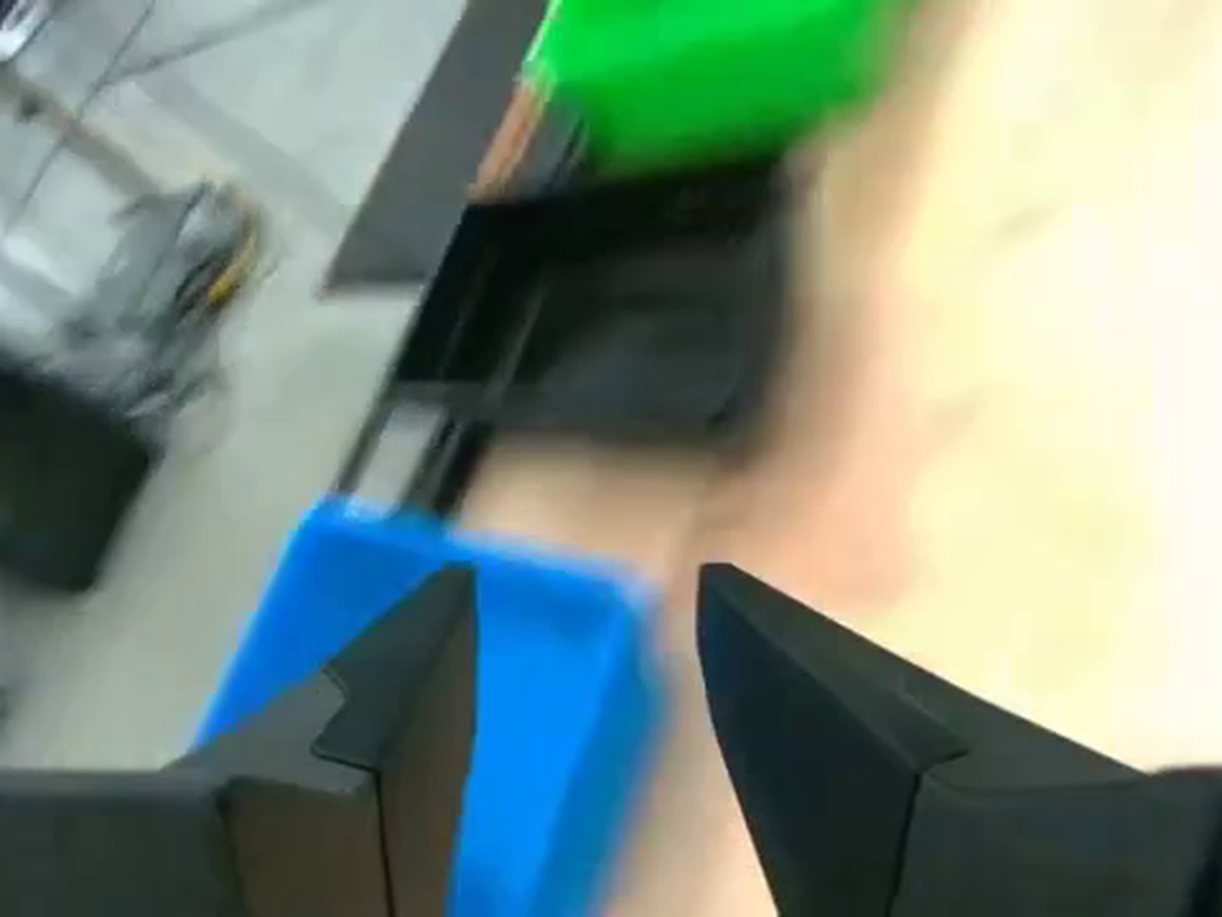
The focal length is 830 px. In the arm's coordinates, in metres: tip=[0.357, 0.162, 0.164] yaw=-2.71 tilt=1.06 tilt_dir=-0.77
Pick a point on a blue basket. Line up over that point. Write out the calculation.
Blue basket: at (584, 755)
Where the gripper would land: (883, 827)
Offset right in the image ≈ -0.061 m
Offset up in the image ≈ 0.016 m
Image right, in the arm's axes = (cos(yaw), sin(yaw)) = (cos(-2.71), sin(-2.71)) = (-0.908, -0.418)
Image up, in the arm's axes = (-sin(yaw), cos(yaw)) = (0.418, -0.908)
Move = offset right × image right + offset up × image up = -0.061 × (-0.908, -0.418) + 0.016 × (0.418, -0.908) = (0.062, 0.011) m
New position = tip + move = (0.357, 0.162) + (0.062, 0.011) = (0.419, 0.173) m
Distance to move = √(0.062² + 0.011²) = 0.063 m
Lined up before the move (within 0.02 m)? 0.063 ≥ 0.02, so no
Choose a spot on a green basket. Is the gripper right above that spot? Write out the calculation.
Green basket: at (696, 80)
Where the gripper would land: (883, 827)
Offset right in the image ≈ 0.005 m, ignoring height (the point only appears left of the landing spot because of the viewpoint)
Offset up in the image ≈ 0.297 m
Image right, in the arm's axes = (cos(yaw), sin(yaw)) = (cos(-2.71), sin(-2.71)) = (-0.908, -0.418)
Image up, in the arm's axes = (-sin(yaw), cos(yaw)) = (0.418, -0.908)
Move = offset right × image right + offset up × image up = 0.005 × (-0.908, -0.418) + 0.297 × (0.418, -0.908) = (0.120, -0.272) m
New position = tip + move = (0.357, 0.162) + (0.120, -0.272) = (0.477, -0.110) m
Distance to move = √(0.120² + (-0.272)²) = 0.297 m
Lined up (within 0.02 m)? 0.297 ≥ 0.02, so no
